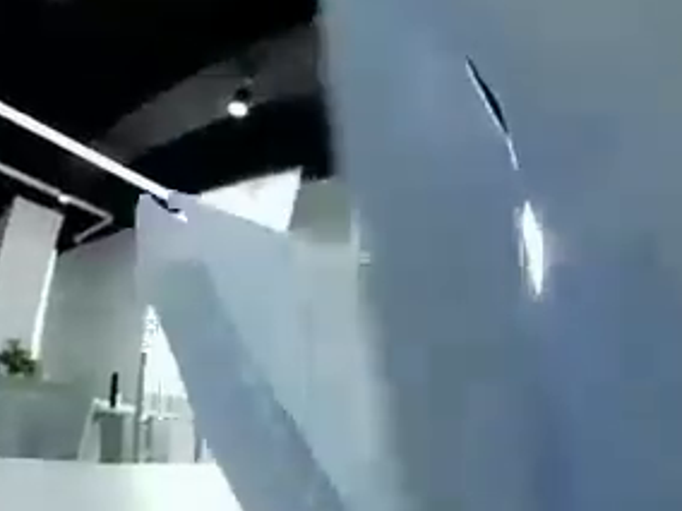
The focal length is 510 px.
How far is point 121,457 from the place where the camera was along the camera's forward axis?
2.950m

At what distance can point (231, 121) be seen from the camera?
3614 mm

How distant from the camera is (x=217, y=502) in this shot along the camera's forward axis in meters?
0.794

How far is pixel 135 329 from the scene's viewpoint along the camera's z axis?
4735 millimetres

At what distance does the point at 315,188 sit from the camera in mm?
3835

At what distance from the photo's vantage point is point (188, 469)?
113.2cm

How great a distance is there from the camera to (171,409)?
155.88 inches
